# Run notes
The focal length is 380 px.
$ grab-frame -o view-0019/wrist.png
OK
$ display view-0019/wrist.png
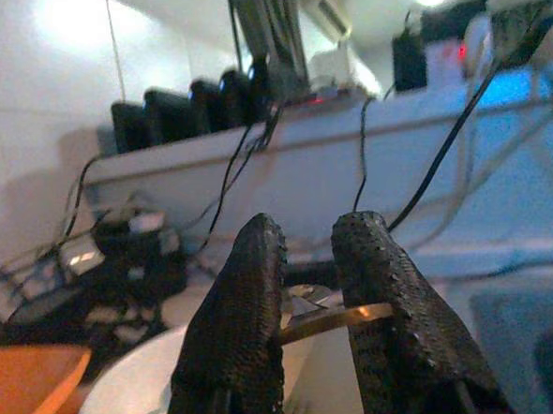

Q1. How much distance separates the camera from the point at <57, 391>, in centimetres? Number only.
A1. 23.0

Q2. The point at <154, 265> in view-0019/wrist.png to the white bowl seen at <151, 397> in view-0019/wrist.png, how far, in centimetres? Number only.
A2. 36.7

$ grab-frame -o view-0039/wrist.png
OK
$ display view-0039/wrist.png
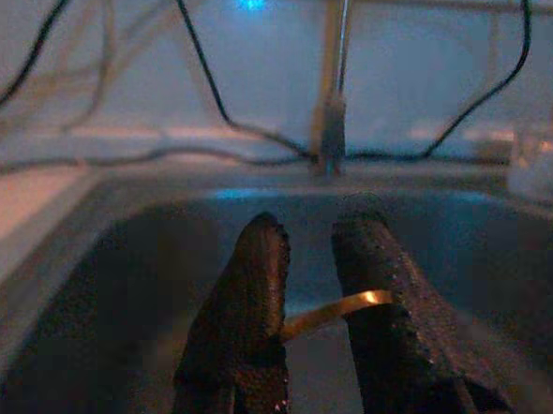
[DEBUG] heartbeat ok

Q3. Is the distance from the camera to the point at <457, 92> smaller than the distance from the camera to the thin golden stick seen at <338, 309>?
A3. no

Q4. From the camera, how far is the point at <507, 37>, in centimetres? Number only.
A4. 46.8

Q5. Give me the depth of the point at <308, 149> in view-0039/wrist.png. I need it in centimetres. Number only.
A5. 48.8

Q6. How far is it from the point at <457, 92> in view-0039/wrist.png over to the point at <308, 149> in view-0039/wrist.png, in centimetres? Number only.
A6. 21.3

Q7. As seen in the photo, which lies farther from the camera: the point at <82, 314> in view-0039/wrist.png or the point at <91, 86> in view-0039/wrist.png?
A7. point at <91, 86> in view-0039/wrist.png

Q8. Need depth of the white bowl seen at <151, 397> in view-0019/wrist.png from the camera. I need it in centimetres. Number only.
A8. 22.6

